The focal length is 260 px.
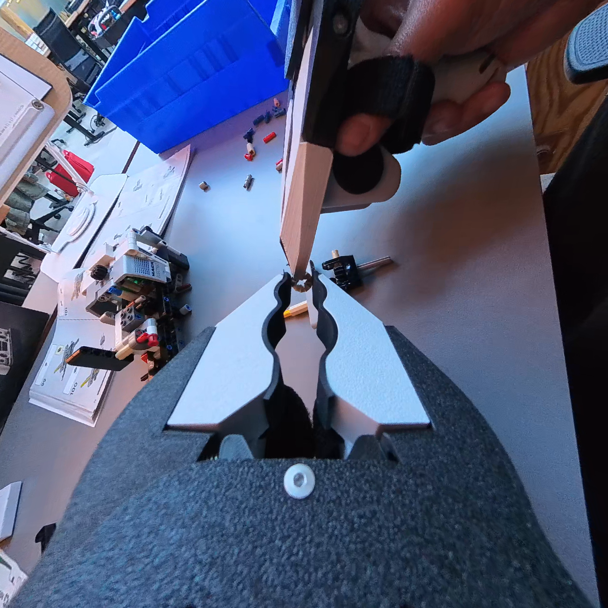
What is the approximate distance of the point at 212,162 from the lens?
34.3 cm

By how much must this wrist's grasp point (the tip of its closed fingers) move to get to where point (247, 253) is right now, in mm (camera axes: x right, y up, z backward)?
(-55, 35, -94)

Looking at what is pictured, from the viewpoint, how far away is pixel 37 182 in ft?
10.51

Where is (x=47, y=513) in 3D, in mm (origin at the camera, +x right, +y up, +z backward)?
(-246, -201, -244)

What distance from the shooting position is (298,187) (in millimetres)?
117

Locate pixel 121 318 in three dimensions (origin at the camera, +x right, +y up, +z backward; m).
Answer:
(-0.153, -0.012, -0.215)

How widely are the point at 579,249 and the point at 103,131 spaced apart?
5367 mm

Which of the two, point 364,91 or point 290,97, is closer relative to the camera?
point 364,91

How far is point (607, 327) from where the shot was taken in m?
0.12

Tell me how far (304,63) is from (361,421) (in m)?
0.14

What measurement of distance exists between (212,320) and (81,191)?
19.74 inches

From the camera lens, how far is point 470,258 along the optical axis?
0.15 metres

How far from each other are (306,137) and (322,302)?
68mm

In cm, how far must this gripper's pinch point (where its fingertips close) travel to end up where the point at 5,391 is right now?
48.2

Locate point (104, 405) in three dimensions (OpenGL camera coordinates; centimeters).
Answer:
(-20.8, -10.6, -26.5)

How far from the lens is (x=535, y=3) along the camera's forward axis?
0.10 m

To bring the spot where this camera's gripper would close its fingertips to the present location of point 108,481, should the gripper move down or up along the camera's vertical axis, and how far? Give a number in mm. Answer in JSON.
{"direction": "down", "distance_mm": 51}

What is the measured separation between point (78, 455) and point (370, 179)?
0.36 m

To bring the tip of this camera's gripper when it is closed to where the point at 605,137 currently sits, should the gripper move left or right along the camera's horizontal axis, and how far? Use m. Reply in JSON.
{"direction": "right", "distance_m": 0.154}

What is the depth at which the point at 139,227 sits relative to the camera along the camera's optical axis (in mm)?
365

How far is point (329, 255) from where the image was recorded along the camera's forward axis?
20.2 centimetres

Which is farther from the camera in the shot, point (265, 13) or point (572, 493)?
point (265, 13)

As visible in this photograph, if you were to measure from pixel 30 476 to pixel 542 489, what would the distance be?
1.465ft

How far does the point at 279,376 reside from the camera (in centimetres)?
7.8

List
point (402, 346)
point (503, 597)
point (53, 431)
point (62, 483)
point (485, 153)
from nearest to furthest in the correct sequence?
point (503, 597) → point (402, 346) → point (485, 153) → point (62, 483) → point (53, 431)

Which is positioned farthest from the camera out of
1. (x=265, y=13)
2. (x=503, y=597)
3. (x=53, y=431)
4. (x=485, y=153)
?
(x=265, y=13)

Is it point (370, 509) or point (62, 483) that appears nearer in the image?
point (370, 509)
